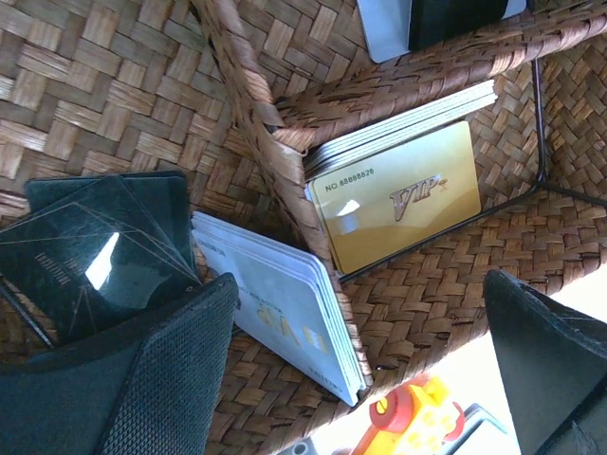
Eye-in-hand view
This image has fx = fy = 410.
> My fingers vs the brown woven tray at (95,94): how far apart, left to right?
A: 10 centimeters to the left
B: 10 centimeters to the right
A
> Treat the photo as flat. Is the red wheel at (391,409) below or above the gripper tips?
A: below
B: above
A
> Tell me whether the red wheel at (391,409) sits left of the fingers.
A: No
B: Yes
A
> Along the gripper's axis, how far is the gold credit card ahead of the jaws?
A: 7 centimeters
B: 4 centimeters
A
